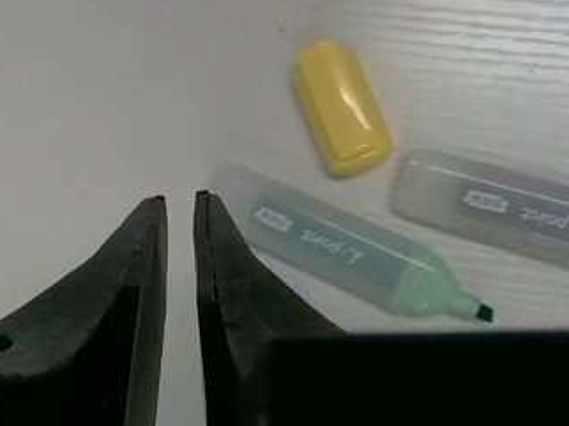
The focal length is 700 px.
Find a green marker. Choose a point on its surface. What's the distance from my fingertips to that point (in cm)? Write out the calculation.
Where the fingertips would meet: pixel (180, 212), depth ≈ 14.9 cm
Green marker: pixel (333, 244), depth ≈ 23.6 cm
Ahead = object depth - fingertip depth = 23.6 - 14.9 = 8.7 cm
Right of the fingertips ≈ 4.8 cm
Down from the fingertips ≈ 2.2 cm
Distance = √(ahead² + right² + down²) = √(8.7² + 4.8² + 2.2²) = 10.2 cm
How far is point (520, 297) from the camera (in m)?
0.23
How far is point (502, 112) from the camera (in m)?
0.24
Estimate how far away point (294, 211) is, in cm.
24.2
